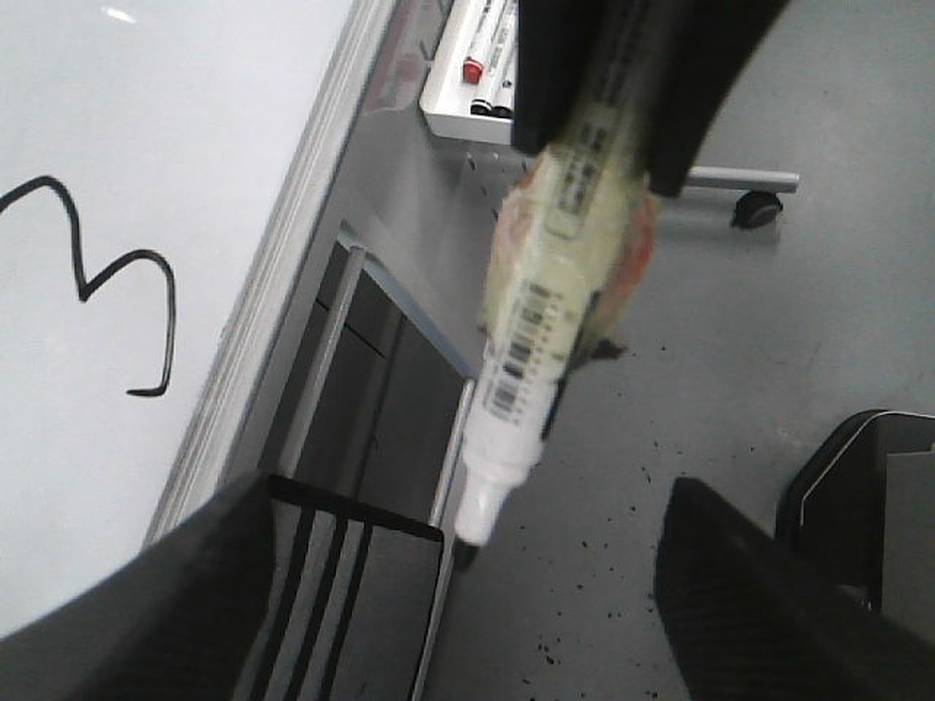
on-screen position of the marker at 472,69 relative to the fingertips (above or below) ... above
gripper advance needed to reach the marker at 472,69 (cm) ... 42.2
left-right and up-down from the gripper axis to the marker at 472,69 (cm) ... 0.9 to the right and 6.0 up
